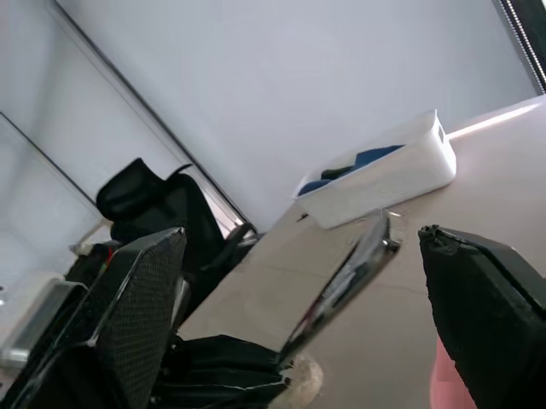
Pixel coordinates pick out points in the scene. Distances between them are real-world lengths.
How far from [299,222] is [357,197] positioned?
0.221m

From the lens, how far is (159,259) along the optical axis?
0.083 m

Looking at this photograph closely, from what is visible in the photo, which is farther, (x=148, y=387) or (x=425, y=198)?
(x=425, y=198)

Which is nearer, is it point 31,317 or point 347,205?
point 31,317

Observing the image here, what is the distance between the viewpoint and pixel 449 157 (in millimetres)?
447

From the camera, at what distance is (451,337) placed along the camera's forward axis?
3.25 inches

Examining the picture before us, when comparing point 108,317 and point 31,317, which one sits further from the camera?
point 31,317

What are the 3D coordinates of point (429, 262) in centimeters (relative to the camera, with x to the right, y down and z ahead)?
(4.5, 1.6, 9.3)

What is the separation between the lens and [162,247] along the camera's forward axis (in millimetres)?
86

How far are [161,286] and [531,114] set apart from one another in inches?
20.85

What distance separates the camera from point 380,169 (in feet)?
1.502

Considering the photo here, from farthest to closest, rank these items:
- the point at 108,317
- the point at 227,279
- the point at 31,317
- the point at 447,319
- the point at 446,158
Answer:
1. the point at 227,279
2. the point at 446,158
3. the point at 31,317
4. the point at 447,319
5. the point at 108,317

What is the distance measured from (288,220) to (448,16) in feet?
2.033

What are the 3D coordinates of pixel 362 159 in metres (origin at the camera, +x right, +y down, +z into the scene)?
(0.138, -0.066, 0.495)

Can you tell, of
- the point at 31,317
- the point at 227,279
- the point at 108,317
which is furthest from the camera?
the point at 227,279

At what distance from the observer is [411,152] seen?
424mm

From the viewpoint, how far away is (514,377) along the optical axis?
0.062 m

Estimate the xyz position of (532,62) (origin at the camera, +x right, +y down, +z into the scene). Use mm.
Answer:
(560, -302, 707)

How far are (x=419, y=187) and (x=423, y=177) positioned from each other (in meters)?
0.017

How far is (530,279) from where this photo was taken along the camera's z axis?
2.54 inches

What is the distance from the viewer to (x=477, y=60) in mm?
820
